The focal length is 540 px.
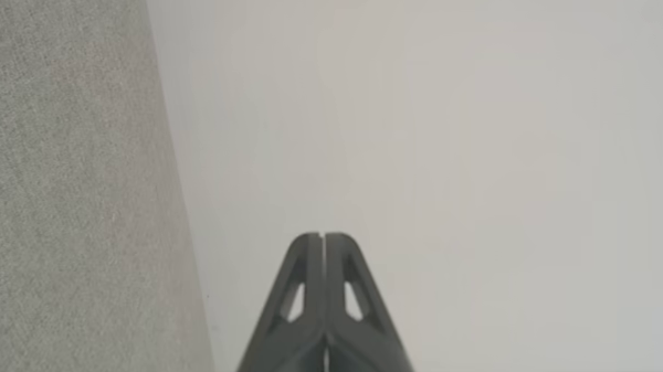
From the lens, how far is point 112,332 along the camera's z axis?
11.74 inches

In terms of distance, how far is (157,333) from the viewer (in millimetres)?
372

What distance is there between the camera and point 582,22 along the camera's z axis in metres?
0.495

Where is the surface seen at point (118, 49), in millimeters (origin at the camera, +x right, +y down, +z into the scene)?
(-122, -79, 309)

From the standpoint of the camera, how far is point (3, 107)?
0.671ft

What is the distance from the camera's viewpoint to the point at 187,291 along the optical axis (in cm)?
44.8

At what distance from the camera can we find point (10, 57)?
0.207 meters

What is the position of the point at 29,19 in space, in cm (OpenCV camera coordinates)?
(-12.5, -6.9, 22.0)

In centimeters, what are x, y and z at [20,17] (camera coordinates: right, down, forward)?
(-12.5, -6.8, 21.3)

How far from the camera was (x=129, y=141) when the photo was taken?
1.051ft

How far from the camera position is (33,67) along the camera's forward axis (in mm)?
223

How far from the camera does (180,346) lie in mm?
428
